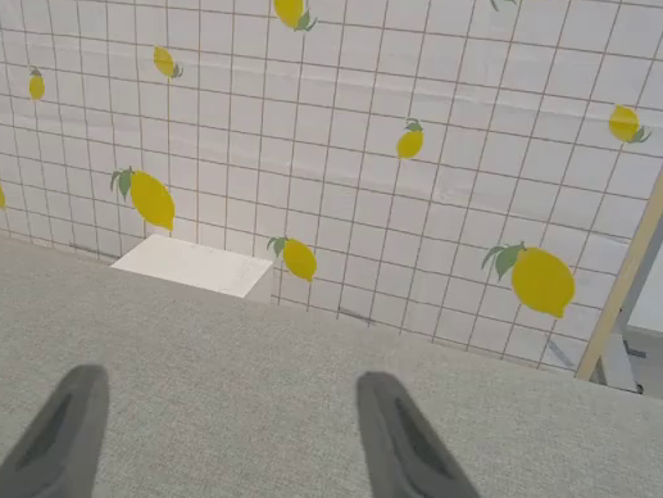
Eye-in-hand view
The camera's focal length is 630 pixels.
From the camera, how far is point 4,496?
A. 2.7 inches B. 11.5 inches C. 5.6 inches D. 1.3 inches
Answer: A
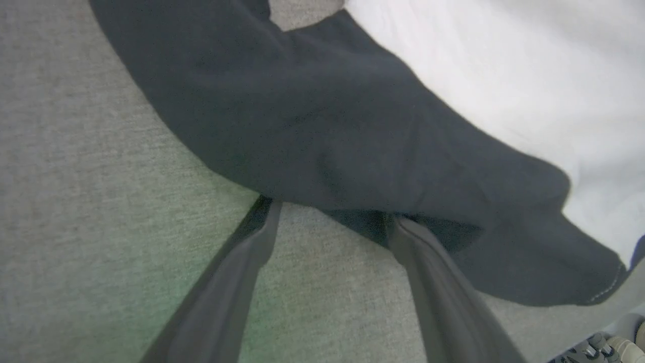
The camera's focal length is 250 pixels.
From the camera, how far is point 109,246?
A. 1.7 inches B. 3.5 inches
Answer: B
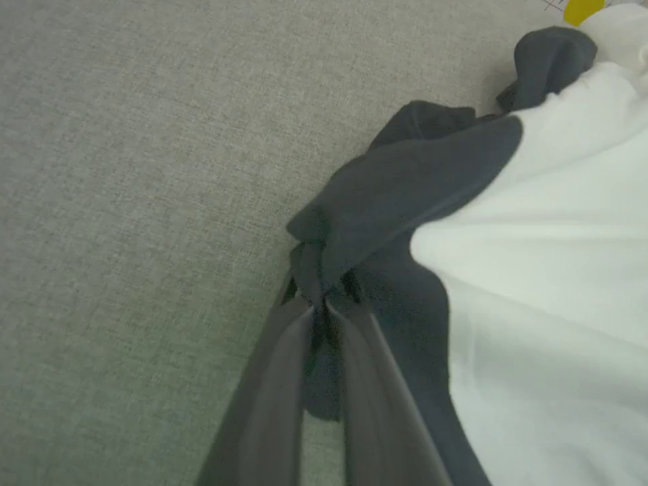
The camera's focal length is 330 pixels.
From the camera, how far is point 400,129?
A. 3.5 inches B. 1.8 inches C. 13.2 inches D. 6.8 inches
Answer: D
